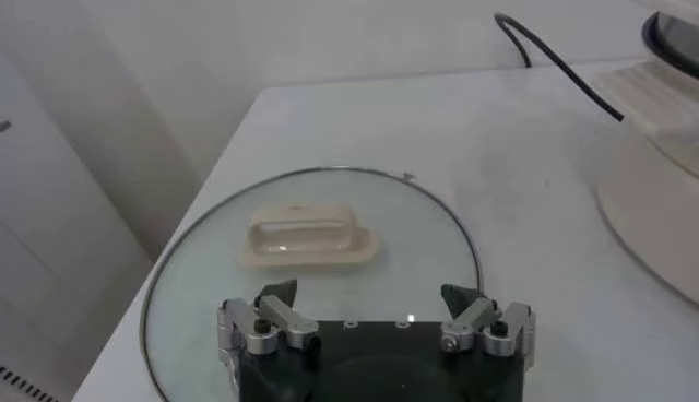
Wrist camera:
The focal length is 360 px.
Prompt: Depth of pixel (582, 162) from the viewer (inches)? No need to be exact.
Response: ~15 in

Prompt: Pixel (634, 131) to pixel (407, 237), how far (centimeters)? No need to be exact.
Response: ~20 cm

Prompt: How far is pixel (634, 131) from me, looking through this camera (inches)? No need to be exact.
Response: ~11 in

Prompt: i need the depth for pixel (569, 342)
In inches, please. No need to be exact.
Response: ~10 in

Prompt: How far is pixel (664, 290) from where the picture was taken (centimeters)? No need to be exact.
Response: ~27 cm

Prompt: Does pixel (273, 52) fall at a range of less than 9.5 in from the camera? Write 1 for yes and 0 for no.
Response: 0

